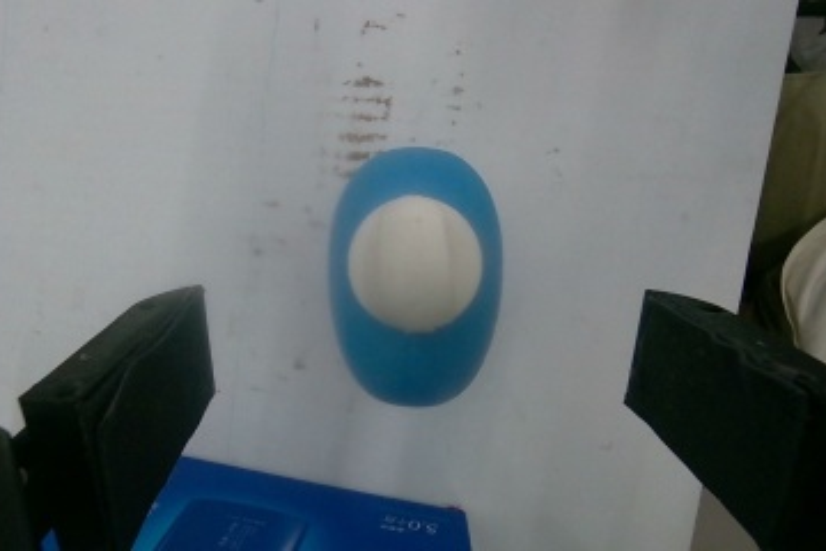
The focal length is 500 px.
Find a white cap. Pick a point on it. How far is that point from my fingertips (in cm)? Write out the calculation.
Where the fingertips would meet: pixel (412, 309), depth ≈ 11.4 cm
White cap: pixel (411, 262), depth ≈ 11.7 cm
Ahead = object depth - fingertip depth = 11.7 - 11.4 = 0.3 cm
Right of the fingertips ≈ 0.0 cm
Down from the fingertips ≈ -1.1 cm
Total distance = √(ahead² + right² + down²) = √(0.3² + 0.0² + (-1.1)²) = 1.1 cm
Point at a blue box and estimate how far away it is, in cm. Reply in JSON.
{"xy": [306, 520], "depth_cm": 27.8}
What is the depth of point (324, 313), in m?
0.314
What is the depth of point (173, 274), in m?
0.322
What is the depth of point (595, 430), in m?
0.305
